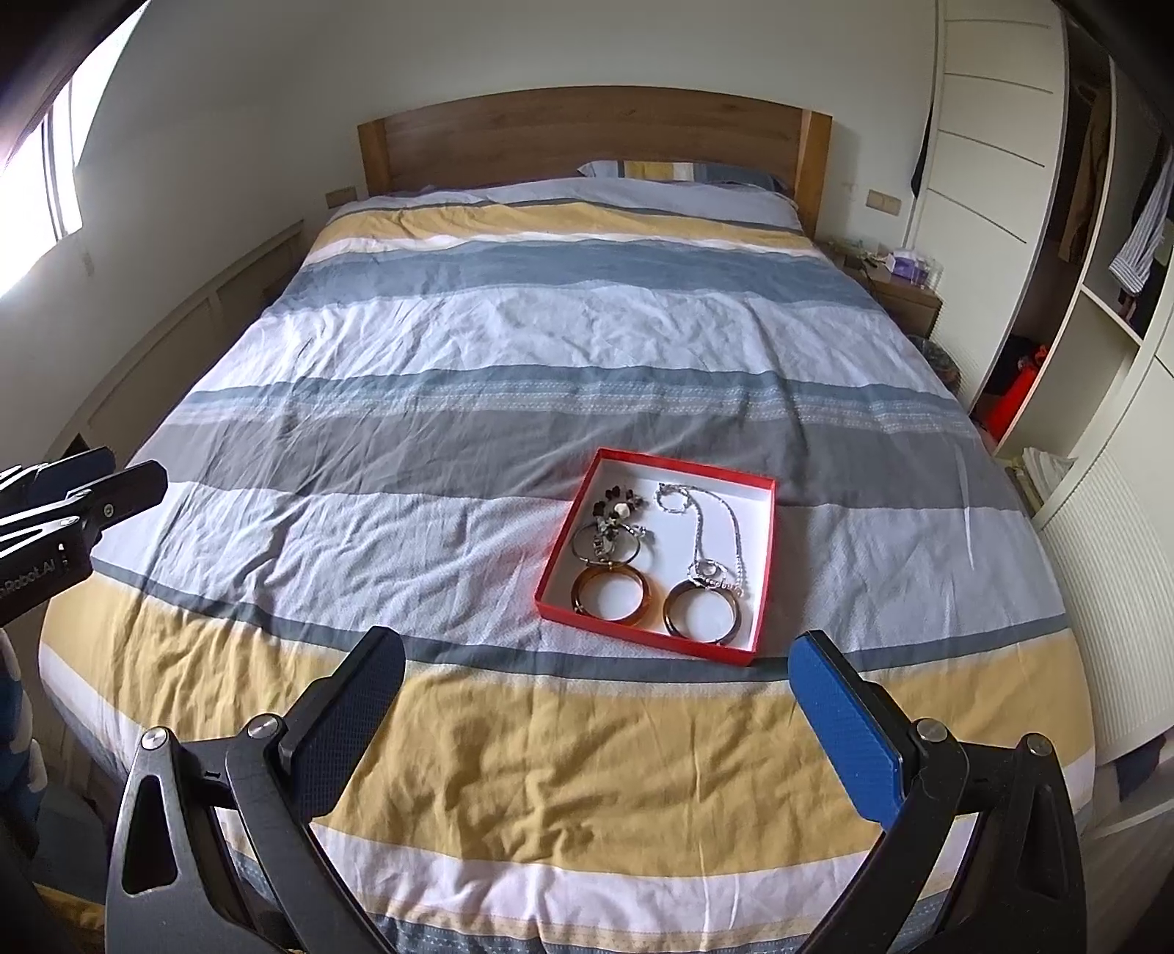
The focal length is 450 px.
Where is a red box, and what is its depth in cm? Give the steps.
Pixel: (748, 492)
Edges: (559, 530), (769, 575)
Apparent size = sqrt((769 - 559)**2 + (575 - 530)**2) = 215 px
Physical size ~ 22.0 cm
Distance = focal length * physical size / apparent size = 450 * 22.0 / 215 = 46.0 cm
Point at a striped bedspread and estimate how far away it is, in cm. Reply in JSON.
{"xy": [385, 455], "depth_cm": 55.5}
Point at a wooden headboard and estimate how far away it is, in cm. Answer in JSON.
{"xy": [527, 133], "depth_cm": 126.5}
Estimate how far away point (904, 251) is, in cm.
134.3
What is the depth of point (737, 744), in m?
0.335
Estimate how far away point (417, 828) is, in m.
0.280
